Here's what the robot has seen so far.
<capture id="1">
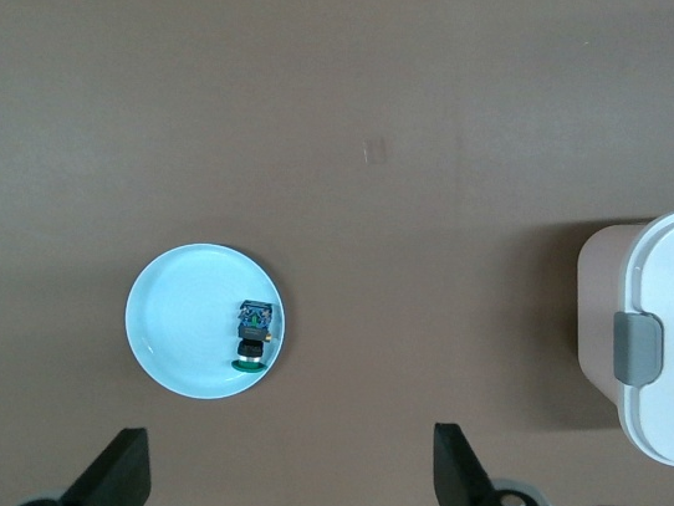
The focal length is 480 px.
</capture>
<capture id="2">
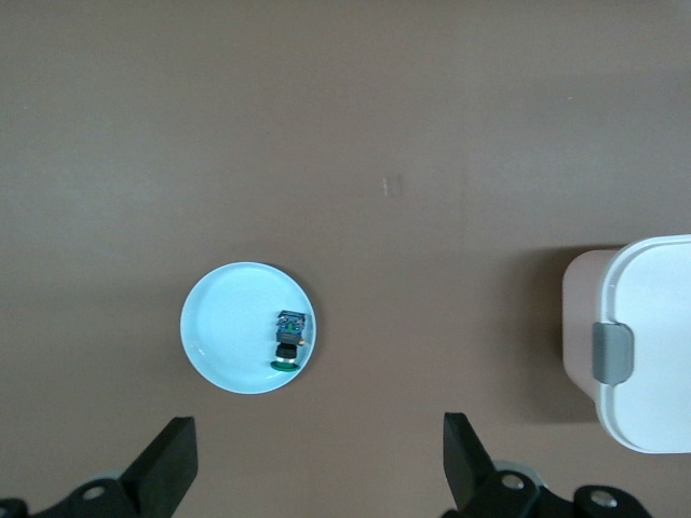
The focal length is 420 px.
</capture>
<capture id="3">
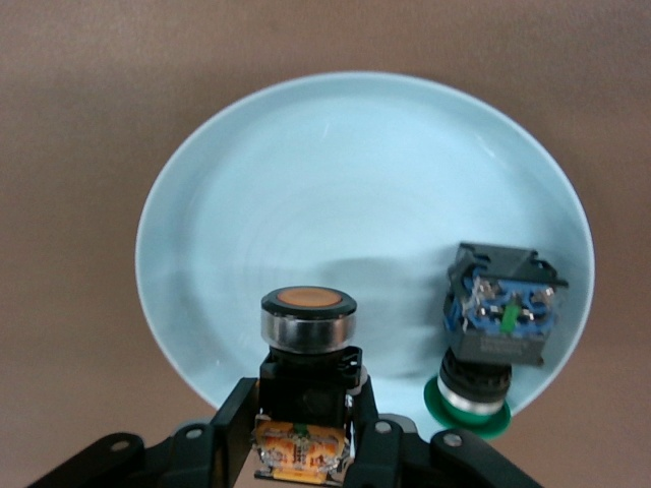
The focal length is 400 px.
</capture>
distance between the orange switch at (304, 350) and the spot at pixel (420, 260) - 6.6 cm
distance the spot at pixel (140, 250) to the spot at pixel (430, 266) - 12.1 cm
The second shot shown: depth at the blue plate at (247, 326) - 58.7 cm
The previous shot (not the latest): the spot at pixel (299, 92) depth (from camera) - 55.8 cm
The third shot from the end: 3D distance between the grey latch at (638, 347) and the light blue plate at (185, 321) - 46.6 cm
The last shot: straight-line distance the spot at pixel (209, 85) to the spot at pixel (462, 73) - 9.1 cm
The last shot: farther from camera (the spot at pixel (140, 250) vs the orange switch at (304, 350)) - the spot at pixel (140, 250)
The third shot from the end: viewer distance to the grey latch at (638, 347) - 42.3 cm
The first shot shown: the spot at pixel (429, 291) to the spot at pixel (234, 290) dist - 23.0 cm
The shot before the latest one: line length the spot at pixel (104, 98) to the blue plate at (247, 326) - 36.5 cm
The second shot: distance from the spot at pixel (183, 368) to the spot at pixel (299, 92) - 41.8 cm
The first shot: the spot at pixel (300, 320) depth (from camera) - 57.4 cm
